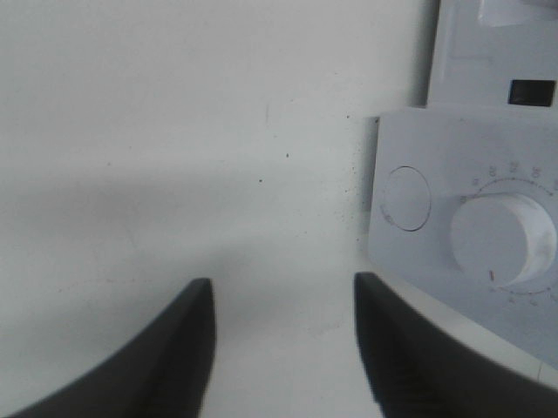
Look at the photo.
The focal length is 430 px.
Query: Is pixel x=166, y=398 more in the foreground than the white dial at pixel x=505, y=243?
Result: Yes.
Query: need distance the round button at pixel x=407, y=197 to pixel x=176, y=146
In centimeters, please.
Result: 12.3 cm.
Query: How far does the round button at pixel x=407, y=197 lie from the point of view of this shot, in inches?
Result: 9.1 in.
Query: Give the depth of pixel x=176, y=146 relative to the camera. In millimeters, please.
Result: 217 mm.
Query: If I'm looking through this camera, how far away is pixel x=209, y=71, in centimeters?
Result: 21.4 cm.
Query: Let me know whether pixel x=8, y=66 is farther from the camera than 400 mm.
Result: No.
